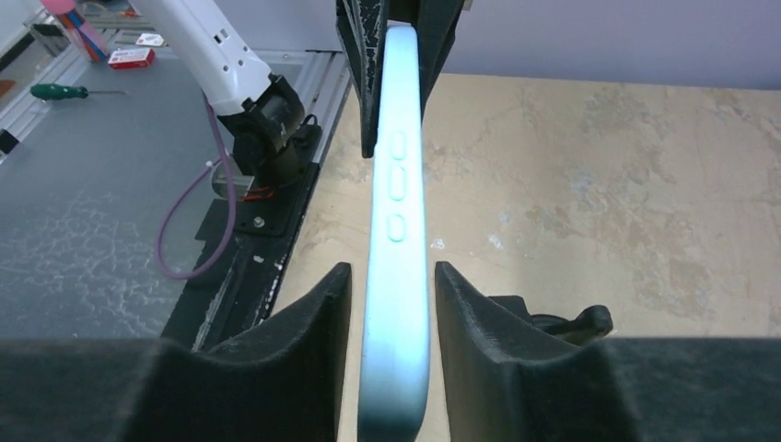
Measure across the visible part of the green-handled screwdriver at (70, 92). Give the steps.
Physical size ≈ 15.4 cm
Opposite edges: (30, 92), (125, 92)
Size in pixels = 125 − 30 = 95 px
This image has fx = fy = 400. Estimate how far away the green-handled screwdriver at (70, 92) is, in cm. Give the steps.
Depth = focal length × physical size ÷ size in pixels = 400 × 15.4 ÷ 95 = 64.8 cm
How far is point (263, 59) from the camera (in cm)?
73.0
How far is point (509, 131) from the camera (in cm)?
59.5
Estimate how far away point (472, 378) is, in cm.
7.7
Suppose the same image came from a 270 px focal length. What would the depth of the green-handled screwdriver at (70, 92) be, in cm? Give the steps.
Depth = focal length × physical size ÷ size in pixels = 270 × 15.4 ÷ 95 = 43.8 cm
